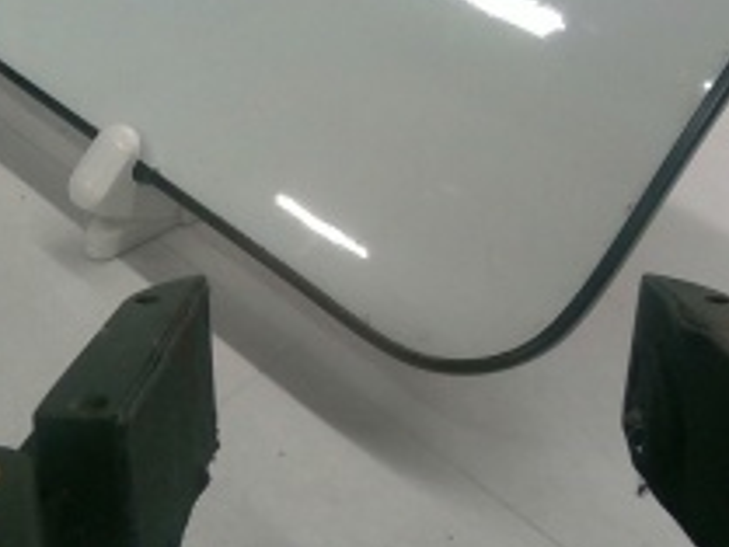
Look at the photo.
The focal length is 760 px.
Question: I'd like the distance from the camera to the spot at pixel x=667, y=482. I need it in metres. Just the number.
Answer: 0.09

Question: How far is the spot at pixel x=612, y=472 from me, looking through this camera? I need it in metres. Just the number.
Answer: 0.18

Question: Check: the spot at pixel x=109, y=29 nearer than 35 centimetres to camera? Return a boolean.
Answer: true

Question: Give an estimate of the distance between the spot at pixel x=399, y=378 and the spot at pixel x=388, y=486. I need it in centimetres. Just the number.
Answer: 3

